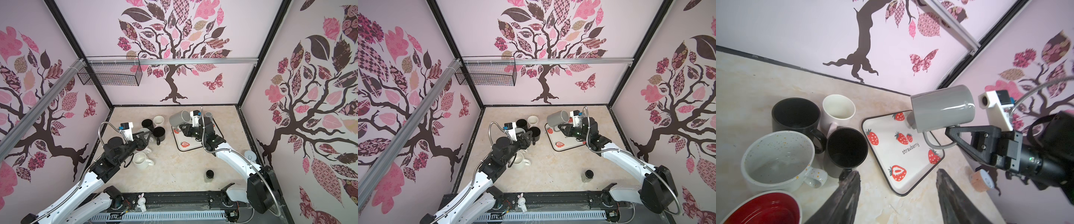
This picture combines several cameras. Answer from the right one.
Projected onto the approach axis, the distance from the fingertips to the strawberry tray at x=884, y=155 comes to 25cm.
Measured left/right from the fingertips, the strawberry tray at x=884, y=155 sits 4cm left.
